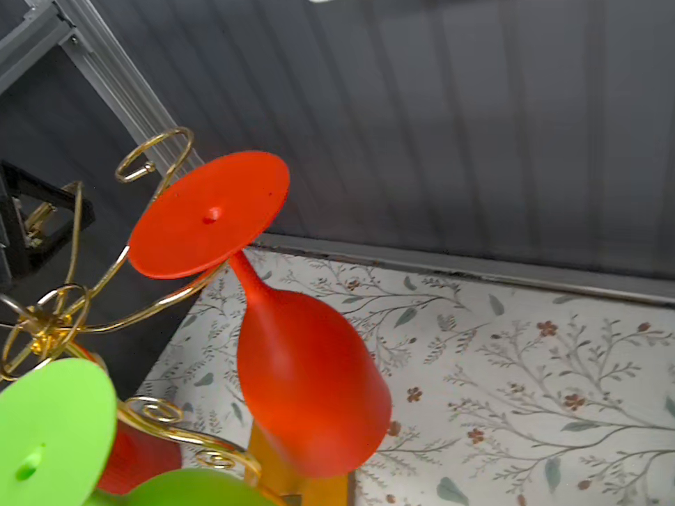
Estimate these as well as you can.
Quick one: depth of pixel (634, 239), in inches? approx. 18.4 in
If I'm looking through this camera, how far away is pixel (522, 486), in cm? approx. 39.3 cm
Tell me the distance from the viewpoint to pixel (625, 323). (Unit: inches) approx. 17.7 in
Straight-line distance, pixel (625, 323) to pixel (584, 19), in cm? approx. 25.5 cm
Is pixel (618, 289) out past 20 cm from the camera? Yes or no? yes
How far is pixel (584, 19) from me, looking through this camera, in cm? approx. 35.0 cm
